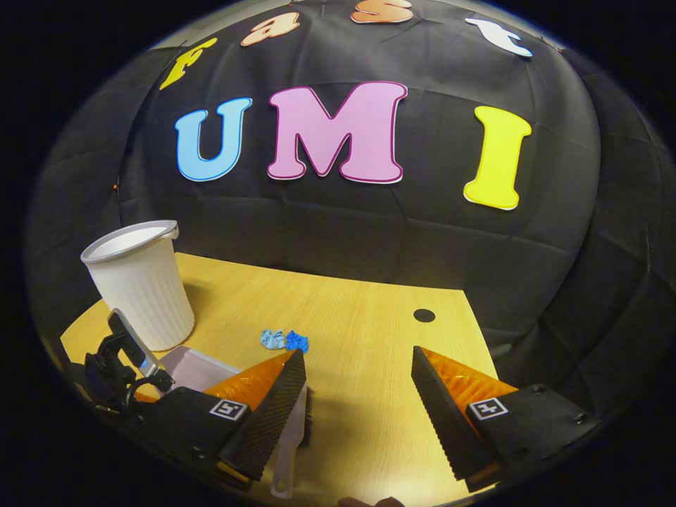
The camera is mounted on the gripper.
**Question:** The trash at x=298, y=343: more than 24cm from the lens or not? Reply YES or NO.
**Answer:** YES

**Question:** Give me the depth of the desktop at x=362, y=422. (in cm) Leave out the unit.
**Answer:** 23.5

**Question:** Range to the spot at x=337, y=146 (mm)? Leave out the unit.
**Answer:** 455

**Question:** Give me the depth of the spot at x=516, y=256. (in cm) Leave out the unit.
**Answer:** 46.5

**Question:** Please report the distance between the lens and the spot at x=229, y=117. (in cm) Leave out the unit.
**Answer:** 47.6

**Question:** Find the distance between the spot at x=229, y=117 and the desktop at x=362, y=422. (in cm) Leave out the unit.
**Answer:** 83.0

